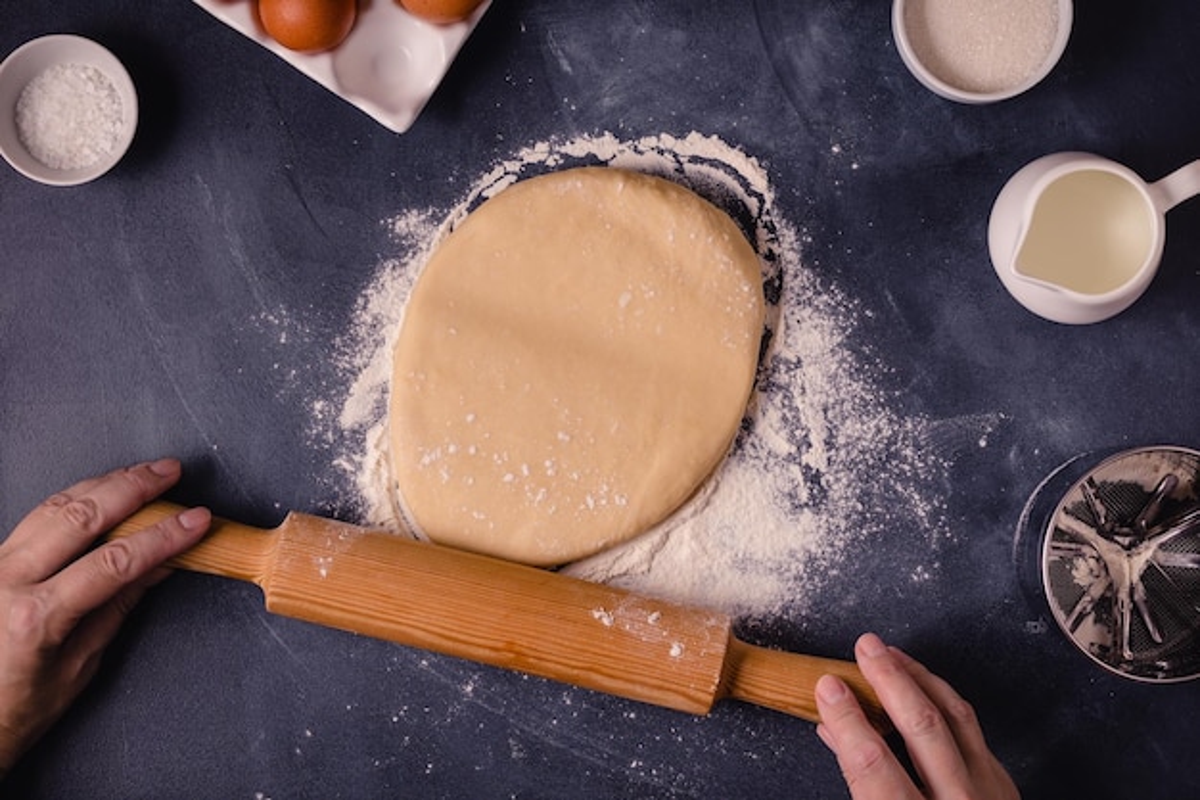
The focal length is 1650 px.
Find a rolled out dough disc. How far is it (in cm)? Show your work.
Location: (574, 363)
Opposite edges: (436, 540), (700, 198)
Size in pixels = √((700 − 436)² + (540 − 198)²) = 432 px
Physical size ≈ 24.1 cm
Depth = focal length × physical size / size in pixels = 1650 × 24.1 / 432 = 92.0 cm
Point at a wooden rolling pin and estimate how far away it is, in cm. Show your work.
Location: (508, 612)
Opposite edges: (123, 526), (876, 705)
Size in pixels = √((876 − 123)² + (705 − 526)²) = 774 px
Physical size ≈ 41.4 cm
Depth = focal length × physical size / size in pixels = 1650 × 41.4 / 774 = 88.3 cm
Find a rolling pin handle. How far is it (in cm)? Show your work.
Location: (792, 682)
Opposite edges: (727, 666), (886, 712)
Size in pixels = √((886 − 727)² + (712 − 666)²) = 166 px
Physical size ≈ 8.9 cm
Depth = focal length × physical size / size in pixels = 1650 × 8.9 / 166 = 88.5 cm
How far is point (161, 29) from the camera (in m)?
0.965
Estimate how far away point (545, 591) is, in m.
0.889
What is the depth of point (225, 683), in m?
0.957
